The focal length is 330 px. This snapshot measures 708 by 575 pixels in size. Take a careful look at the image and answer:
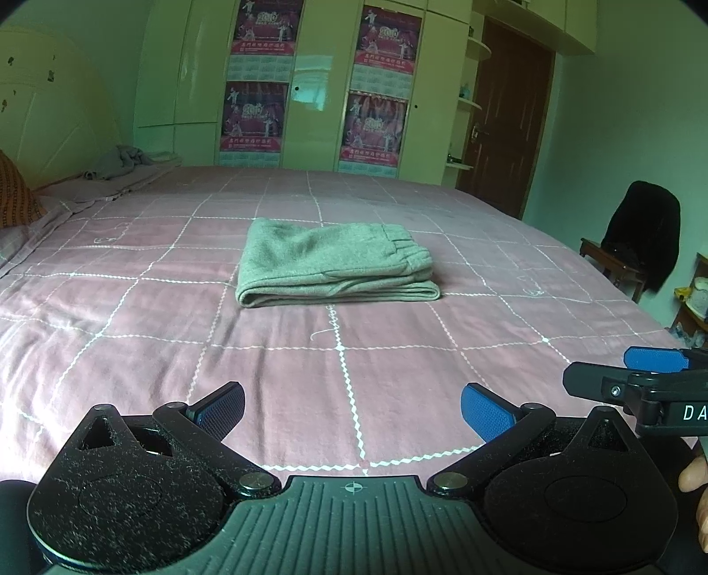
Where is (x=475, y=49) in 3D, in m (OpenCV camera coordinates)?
(0.955, -1.988, 1.861)

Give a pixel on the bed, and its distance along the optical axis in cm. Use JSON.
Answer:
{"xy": [398, 363], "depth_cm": 40.8}

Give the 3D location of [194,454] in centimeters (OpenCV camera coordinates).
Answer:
(-3.7, 3.5, 6.7)

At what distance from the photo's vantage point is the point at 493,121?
252.8 cm

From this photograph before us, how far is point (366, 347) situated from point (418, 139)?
2110 mm

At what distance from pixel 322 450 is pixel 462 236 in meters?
0.724

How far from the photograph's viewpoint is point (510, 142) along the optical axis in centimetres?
267.6

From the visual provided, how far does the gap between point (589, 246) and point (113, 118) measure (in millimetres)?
3137

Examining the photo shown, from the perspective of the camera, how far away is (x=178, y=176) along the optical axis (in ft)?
3.799

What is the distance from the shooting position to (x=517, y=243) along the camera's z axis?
0.905 meters

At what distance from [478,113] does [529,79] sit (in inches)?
30.29

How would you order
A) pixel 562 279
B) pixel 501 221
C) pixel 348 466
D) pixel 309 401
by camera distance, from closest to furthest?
pixel 348 466
pixel 309 401
pixel 562 279
pixel 501 221

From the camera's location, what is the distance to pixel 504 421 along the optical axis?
0.320ft

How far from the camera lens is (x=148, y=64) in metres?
1.375

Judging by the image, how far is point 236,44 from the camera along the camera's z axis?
1488 millimetres

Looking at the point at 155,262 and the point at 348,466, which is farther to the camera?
the point at 155,262

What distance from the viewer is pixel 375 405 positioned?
0.340m

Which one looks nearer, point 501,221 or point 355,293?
point 355,293

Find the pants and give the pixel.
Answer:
(337, 266)
